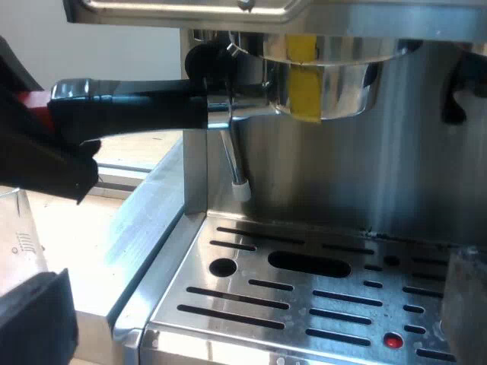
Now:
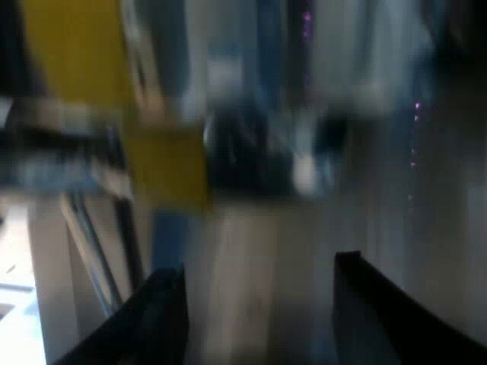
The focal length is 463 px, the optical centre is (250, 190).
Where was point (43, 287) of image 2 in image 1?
[185, 156]
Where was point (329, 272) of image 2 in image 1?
[351, 147]
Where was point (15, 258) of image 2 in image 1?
[113, 157]
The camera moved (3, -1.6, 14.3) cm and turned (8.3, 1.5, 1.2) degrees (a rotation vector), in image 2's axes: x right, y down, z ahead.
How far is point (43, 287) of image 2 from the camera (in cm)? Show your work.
Match in image 1: (185, 156)
Lens distortion: small
With the camera's turn undone = (185, 156) rotated by (-8.3, -1.5, -1.2) degrees = (173, 225)
Shift in x = 173 − 43 = 130 px
Pixels from centre = 173 − 250 = -77 px
Depth = (focal length × move right − pixels from centre × move ahead) / shift = (463 × 3 − (-77) × 14.3) / 130 = (1389 − (-1101.1)) / 130 = 2490.1 / 130 = 19.2 cm
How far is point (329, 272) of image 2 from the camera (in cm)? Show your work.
Match in image 1: (351, 147)
Lens distortion: small
With the camera's turn undone = (351, 147) rotated by (-8.3, -1.5, -1.2) degrees = (338, 212)
Shift in y = 212 − 272 = -60 px
Pixels from centre = 212 − 190 = 22 px
Depth = (focal length × move down − pixels from centre × move ahead) / shift = (463 × (-1.6) − 22 × 14.3) / (-60) = (-740.8 − 314.6) / (-60) = -1055.4 / (-60) = 17.6 cm
